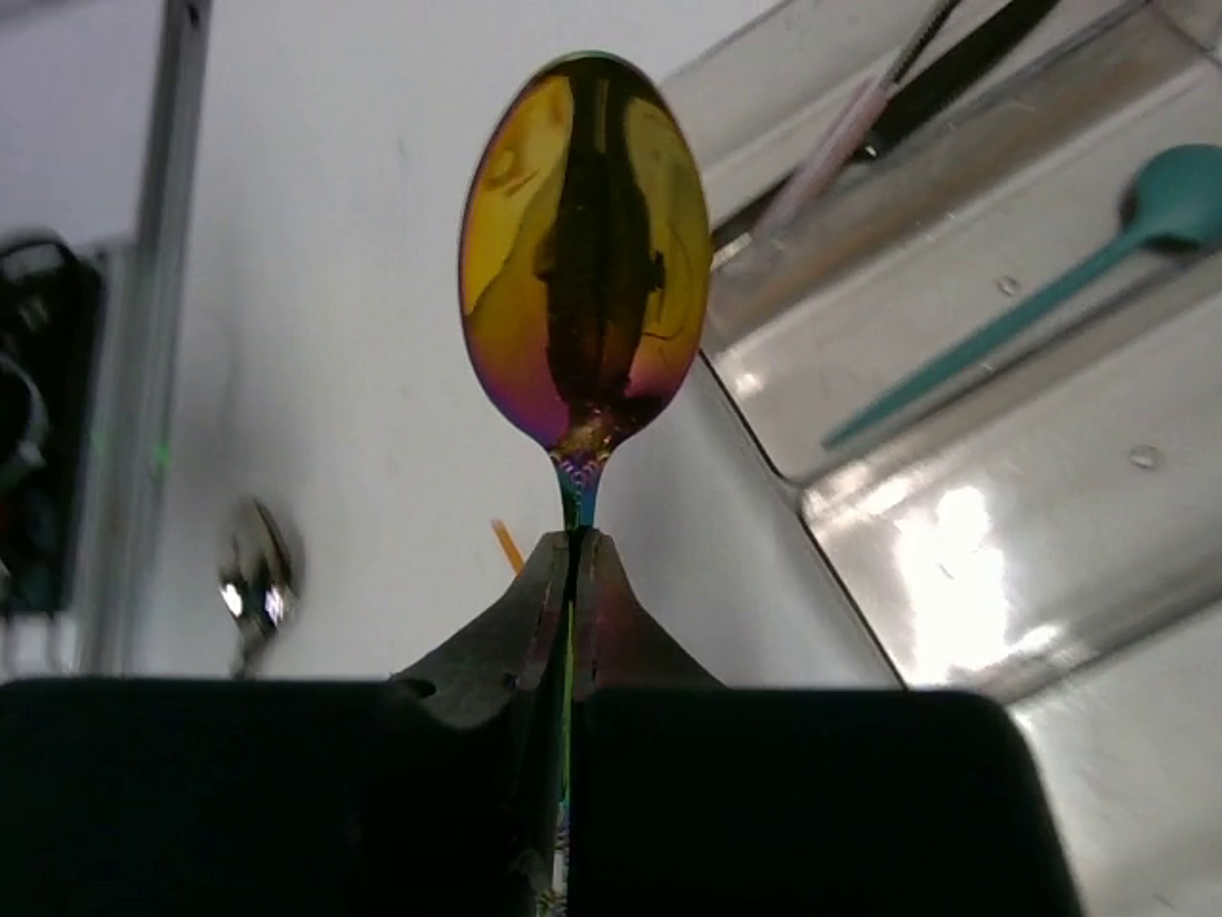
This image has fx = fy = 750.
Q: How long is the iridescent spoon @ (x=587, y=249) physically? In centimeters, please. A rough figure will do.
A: Approx. 7cm
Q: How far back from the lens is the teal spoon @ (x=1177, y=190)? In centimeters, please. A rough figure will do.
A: Approx. 26cm
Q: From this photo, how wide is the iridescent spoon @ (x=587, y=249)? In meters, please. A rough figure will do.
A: Approx. 0.04m
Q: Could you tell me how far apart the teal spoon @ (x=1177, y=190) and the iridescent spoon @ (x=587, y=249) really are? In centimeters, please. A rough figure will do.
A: Approx. 25cm
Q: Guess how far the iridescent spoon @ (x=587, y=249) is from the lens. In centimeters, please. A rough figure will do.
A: Approx. 12cm
